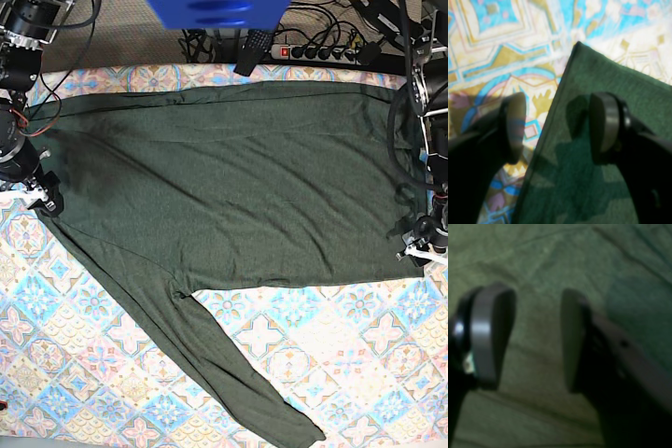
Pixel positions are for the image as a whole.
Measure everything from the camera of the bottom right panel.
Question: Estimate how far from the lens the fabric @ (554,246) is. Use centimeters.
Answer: approximately 19.7 cm

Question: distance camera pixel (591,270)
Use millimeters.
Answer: approximately 185 mm

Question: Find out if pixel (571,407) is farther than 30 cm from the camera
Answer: no

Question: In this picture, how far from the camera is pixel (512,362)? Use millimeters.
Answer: approximately 233 mm

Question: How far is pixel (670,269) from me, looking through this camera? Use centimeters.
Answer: approximately 16.1 cm

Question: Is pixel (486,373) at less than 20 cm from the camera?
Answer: yes

